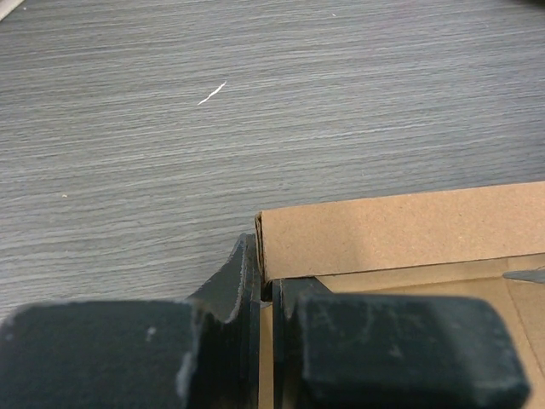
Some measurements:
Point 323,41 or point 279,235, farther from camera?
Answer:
point 323,41
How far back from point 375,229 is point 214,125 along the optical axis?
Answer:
11.3 cm
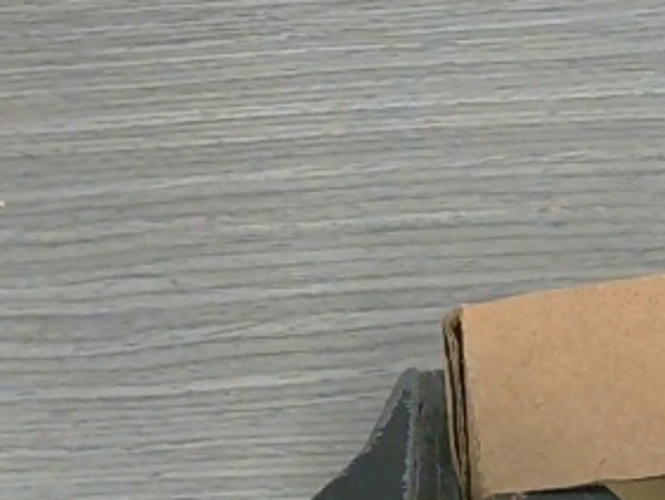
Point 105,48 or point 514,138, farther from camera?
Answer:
point 105,48
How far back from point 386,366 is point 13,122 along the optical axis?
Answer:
4.7 cm
